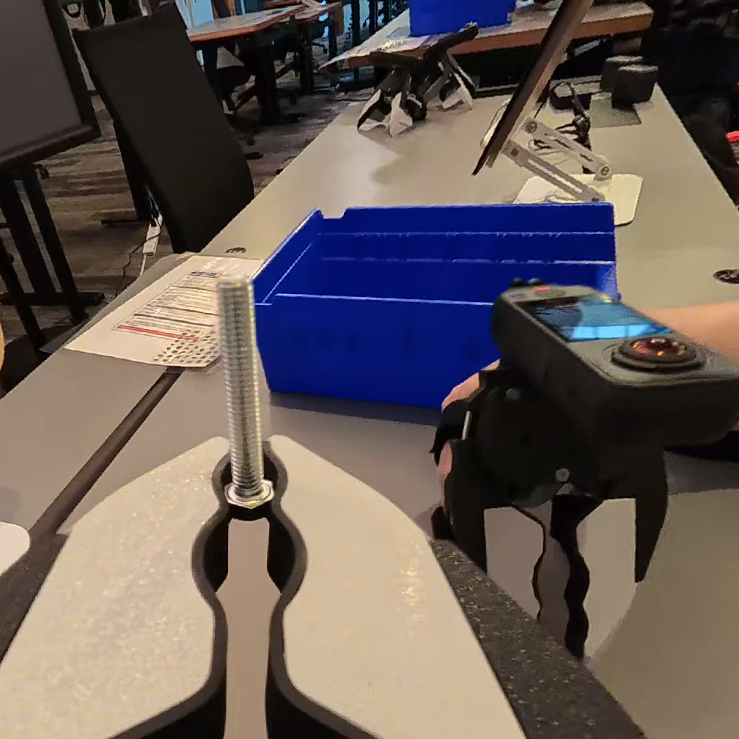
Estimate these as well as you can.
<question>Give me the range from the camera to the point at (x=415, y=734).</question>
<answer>Approximately 2.4 inches.</answer>
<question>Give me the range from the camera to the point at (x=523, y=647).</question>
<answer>Approximately 3.1 inches.</answer>
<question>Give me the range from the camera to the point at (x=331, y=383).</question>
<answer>Approximately 20.9 inches.</answer>
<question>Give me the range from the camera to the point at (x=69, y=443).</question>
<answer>Approximately 19.3 inches.</answer>
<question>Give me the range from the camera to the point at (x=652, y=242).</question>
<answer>Approximately 35.2 inches.</answer>
